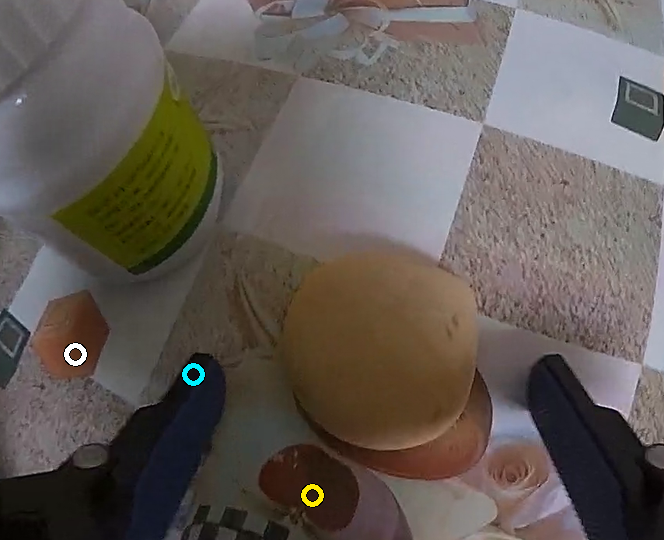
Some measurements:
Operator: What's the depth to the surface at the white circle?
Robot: The camera is 0.136 m from the surface at the white circle.
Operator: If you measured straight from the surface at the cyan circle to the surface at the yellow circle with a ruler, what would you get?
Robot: The distance is about 0.045 m.
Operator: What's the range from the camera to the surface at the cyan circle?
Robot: Roughly 0.105 m from the viewpoint.
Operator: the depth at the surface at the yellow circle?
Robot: I'd say 0.115 m.
